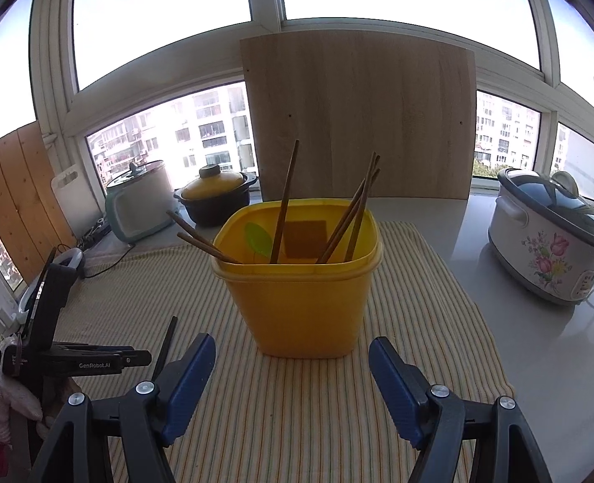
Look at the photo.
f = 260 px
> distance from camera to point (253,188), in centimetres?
Around 69cm.
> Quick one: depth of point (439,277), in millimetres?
Around 352mm.
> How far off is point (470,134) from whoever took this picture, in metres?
Around 0.50m.
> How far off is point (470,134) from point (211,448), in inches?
Around 30in.
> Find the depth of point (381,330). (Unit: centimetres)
Around 29cm.
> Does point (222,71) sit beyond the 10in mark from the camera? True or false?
True.
